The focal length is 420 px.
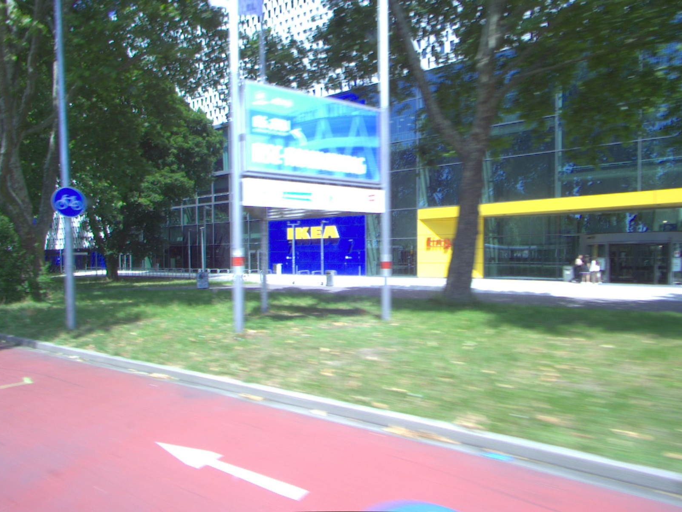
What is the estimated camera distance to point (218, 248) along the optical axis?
4525 cm

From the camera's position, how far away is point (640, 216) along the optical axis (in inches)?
997

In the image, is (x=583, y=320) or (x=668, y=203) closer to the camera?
(x=583, y=320)

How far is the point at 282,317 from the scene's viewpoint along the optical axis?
940 centimetres

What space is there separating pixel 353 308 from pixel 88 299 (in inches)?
353

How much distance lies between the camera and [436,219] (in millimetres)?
31768

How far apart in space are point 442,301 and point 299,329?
206 inches

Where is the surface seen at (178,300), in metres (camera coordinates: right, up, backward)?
(-5.20, -1.37, -13.43)

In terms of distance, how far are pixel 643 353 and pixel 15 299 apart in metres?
16.3

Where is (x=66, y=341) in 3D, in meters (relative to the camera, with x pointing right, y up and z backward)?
(-4.98, -1.50, -7.62)

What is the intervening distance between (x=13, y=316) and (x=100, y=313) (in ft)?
7.20

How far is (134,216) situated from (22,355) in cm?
2990

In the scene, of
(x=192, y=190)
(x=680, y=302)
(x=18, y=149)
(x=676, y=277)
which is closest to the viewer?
(x=18, y=149)

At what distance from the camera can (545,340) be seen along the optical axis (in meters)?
6.70

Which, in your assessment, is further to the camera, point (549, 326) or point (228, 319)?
point (228, 319)

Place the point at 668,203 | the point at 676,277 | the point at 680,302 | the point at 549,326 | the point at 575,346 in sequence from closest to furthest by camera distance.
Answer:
the point at 575,346, the point at 549,326, the point at 680,302, the point at 668,203, the point at 676,277

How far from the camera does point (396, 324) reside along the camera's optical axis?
854 cm

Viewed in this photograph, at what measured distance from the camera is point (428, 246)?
1259 inches

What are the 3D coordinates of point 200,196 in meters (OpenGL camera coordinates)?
(-13.37, 5.51, -40.21)

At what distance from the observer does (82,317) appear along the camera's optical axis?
973cm

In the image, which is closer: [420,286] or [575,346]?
[575,346]

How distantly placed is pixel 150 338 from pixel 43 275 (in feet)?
29.4

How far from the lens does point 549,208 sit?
26.3 meters
